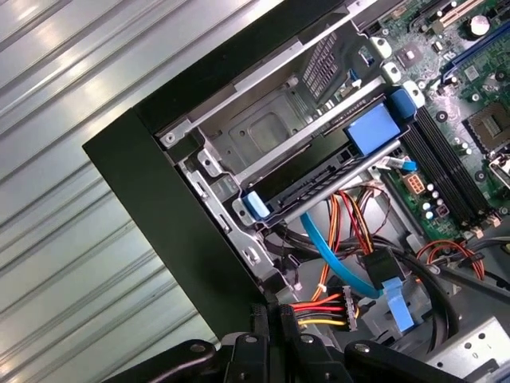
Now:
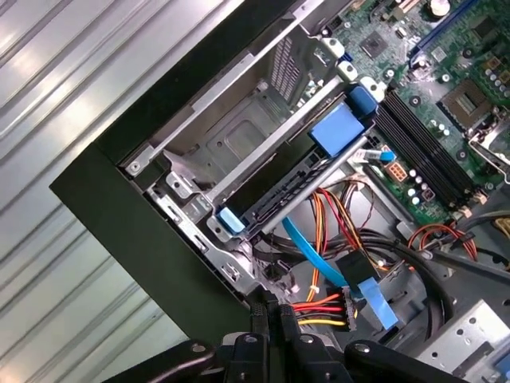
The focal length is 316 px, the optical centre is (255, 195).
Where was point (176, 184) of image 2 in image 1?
[207, 162]
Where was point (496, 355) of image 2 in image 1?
[499, 374]
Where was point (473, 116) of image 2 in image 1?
[497, 139]
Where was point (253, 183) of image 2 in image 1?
[282, 172]
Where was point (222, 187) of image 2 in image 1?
[251, 171]
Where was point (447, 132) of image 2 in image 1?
[469, 152]
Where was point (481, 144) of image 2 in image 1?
[502, 167]
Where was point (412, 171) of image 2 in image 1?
[430, 186]
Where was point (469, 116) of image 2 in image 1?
[493, 139]
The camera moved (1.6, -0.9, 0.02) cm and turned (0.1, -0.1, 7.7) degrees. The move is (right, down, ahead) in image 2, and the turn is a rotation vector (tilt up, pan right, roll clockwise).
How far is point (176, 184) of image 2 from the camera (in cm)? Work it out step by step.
Match in image 1: (207, 162)
Lens distortion: small
With the camera's turn undone = (207, 162) rotated by (-0.1, 0.1, -7.7) degrees = (204, 169)
Disparity in x = 204 - 176 = 28 px
Pixels from centre = 204 - 255 = -51 px
Depth = (focal length · move right - pixels from centre · move ahead) / disparity = (316 · 1.6 - (-51) · 0.02) / 28 = (505.6 - (-1.02)) / 28 = 506.62 / 28 = 18.1 cm
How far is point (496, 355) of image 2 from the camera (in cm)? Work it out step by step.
Match in image 1: (499, 374)
Lens distortion: small
With the camera's turn undone = (499, 374) rotated by (-0.1, 0.1, -7.7) degrees = (522, 341)
Disparity in x = 522 - 496 = 26 px
Pixels from centre = 522 - 255 = 267 px
Depth = (focal length · move right - pixels from centre · move ahead) / disparity = (316 · 1.6 - 267 · 0.02) / 26 = (505.6 - 5.34) / 26 = 500.26 / 26 = 19.2 cm
